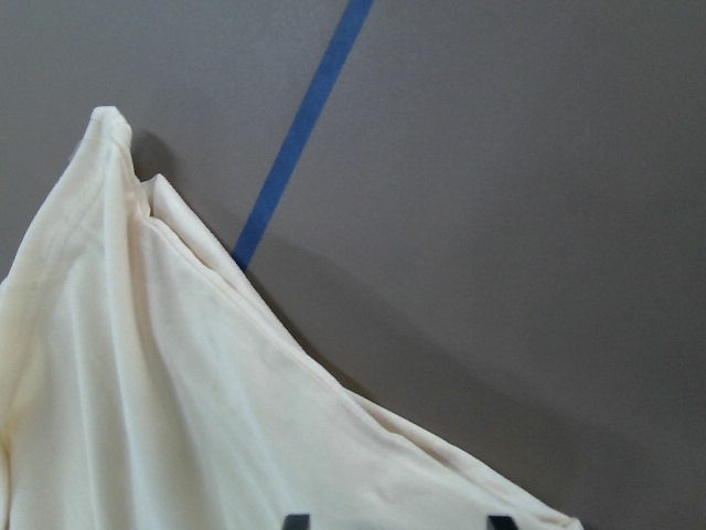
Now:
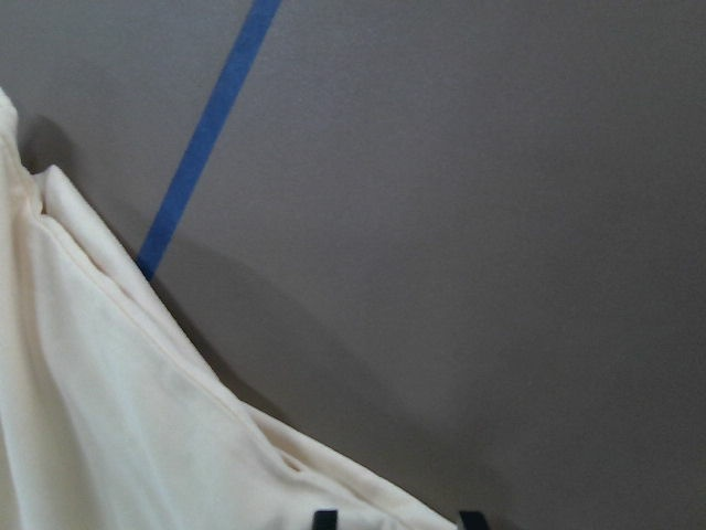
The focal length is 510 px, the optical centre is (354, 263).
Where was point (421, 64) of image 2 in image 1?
[487, 82]
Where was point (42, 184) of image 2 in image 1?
[149, 191]
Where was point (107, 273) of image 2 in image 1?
[210, 266]
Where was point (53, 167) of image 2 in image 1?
[159, 175]
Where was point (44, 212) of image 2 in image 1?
[152, 214]
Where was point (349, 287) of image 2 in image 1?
[422, 278]
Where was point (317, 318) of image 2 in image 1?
[393, 305]
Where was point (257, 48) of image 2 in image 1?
[339, 69]
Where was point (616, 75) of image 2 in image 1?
[664, 89]
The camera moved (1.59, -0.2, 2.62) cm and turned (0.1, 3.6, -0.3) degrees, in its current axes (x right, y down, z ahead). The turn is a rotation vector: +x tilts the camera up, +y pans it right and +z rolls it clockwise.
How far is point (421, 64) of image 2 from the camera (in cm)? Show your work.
Same point in image 1: (487, 82)
Lens distortion: small
Corrected for the turn = (487, 82) rotated by (-0.1, -3.6, 0.3) degrees = (454, 86)
Parallax in x = 454 - 421 = 33 px
Pixels from centre = 454 - 354 = 100 px
Depth = (focal length * move right - pixels from centre * move ahead) / parallax = (510 * 1.59 - 100 * 2.62) / 33 = (810.9 - 262) / 33 = 548.9 / 33 = 16.6 cm
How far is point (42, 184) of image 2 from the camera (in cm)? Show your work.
Same point in image 1: (149, 191)
Lens distortion: small
Corrected for the turn = (149, 191) rotated by (-0.1, -3.6, 0.3) degrees = (111, 189)
Parallax in x = 111 - 42 = 69 px
Pixels from centre = 111 - 354 = -243 px
Depth = (focal length * move right - pixels from centre * move ahead) / parallax = (510 * 1.59 - (-243) * 2.62) / 69 = (810.9 - (-636.66)) / 69 = 1447.56 / 69 = 21.0 cm
